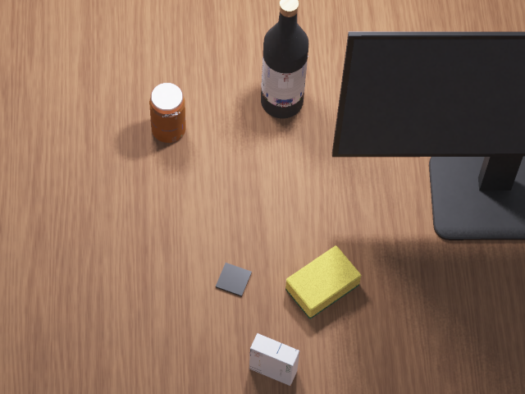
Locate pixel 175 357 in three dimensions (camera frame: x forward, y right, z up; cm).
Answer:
(256.1, -14.1, -26.1)

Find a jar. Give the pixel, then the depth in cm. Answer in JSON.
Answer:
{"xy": [167, 112], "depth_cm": 265.1}

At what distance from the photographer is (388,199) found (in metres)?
2.704

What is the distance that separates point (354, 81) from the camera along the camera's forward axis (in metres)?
2.361

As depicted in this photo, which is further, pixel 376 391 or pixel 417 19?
pixel 417 19

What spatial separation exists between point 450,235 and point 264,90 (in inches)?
15.98

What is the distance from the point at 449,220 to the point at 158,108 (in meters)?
0.528

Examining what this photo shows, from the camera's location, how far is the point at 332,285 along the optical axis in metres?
2.584

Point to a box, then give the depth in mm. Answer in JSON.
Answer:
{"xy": [274, 359], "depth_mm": 2475}

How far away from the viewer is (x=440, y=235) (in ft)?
8.748

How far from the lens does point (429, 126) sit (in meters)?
2.487

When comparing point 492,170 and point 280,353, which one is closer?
point 280,353

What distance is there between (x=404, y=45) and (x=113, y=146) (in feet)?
2.194

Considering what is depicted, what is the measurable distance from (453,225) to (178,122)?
0.499m

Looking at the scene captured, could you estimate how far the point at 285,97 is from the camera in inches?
106.64

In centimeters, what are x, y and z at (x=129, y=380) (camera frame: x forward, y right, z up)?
(254.1, -21.5, -29.6)

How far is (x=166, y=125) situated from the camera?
8.811ft

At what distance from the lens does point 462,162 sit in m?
2.730

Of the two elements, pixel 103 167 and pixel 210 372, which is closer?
pixel 210 372
